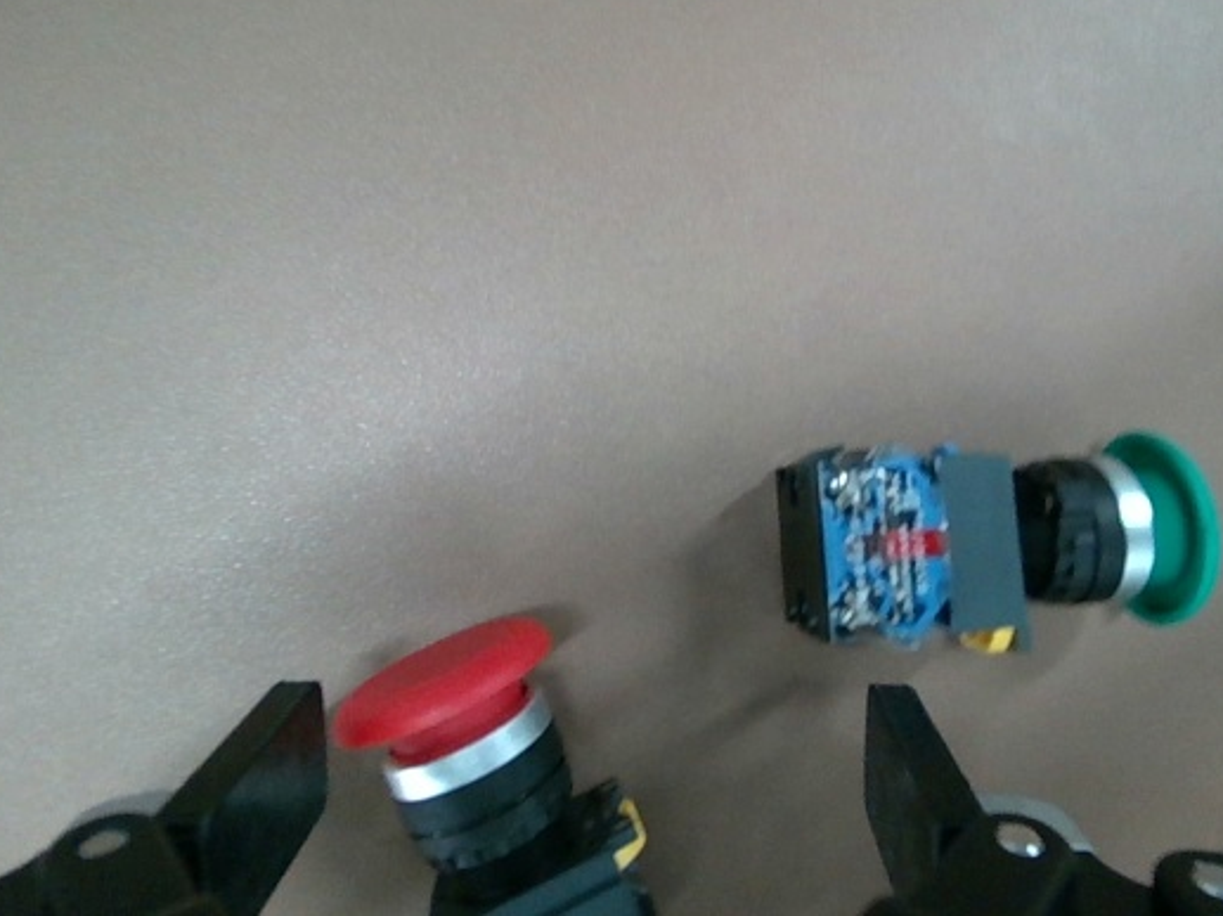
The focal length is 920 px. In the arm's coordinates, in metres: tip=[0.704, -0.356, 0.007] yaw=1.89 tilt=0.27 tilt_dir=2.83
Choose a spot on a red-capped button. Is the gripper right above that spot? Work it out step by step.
Red-capped button: at (457, 689)
Where the gripper would land: (589, 683)
Offset right in the image: about -0.024 m
Offset up in the image: about 0.006 m
Image right, in the arm's axes = (cos(yaw), sin(yaw)) = (cos(1.89), sin(1.89)) = (-0.314, 0.949)
Image up, in the arm's axes = (-sin(yaw), cos(yaw)) = (-0.949, -0.314)
Move = offset right * image right + offset up * image up = -0.024 * (-0.314, 0.949) + 0.006 * (-0.949, -0.314) = (0.002, -0.025) m
Goal = tip + move = (0.704, -0.356) + (0.002, -0.025) = (0.706, -0.381) m
Length of the move = sqrt(0.002^2 + (-0.025)^2) = 0.025 m
Lined up (within 0.02 m)? 0.025 >= 0.02, so no
